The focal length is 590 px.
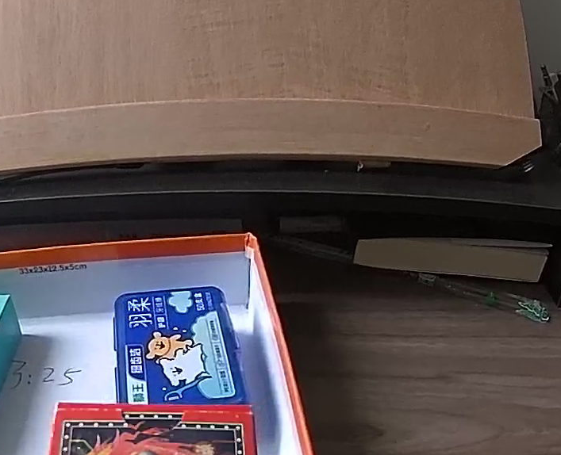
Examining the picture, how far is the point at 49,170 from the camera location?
333 millimetres

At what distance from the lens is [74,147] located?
32.9 centimetres

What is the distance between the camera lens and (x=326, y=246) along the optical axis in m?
0.397

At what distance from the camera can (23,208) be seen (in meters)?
0.317

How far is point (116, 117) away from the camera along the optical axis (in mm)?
332

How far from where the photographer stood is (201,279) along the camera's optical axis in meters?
0.339

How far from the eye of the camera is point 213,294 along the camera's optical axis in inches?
12.24

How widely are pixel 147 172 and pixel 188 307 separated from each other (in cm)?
9.0

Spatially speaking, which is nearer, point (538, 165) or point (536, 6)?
point (538, 165)

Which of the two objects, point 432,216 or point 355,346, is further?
point 432,216

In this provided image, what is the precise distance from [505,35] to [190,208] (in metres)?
0.252

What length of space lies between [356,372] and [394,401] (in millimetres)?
28

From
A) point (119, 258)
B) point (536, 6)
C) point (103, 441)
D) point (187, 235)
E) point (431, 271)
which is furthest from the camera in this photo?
point (536, 6)

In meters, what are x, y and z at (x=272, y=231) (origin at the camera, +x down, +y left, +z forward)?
(0.003, 0.005, 0.402)

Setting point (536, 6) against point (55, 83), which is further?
point (536, 6)

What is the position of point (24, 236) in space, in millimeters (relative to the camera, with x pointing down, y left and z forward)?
(1, 156, 341)

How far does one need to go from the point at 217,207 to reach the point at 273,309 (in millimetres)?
77

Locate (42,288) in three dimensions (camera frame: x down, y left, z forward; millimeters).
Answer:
(33, 138, 324)

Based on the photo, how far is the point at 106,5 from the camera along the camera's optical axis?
1.136 ft

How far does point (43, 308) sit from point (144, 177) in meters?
0.099

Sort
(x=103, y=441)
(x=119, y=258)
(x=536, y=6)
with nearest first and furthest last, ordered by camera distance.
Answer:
1. (x=103, y=441)
2. (x=119, y=258)
3. (x=536, y=6)

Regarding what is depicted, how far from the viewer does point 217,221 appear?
0.370 m

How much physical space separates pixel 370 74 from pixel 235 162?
0.104 meters
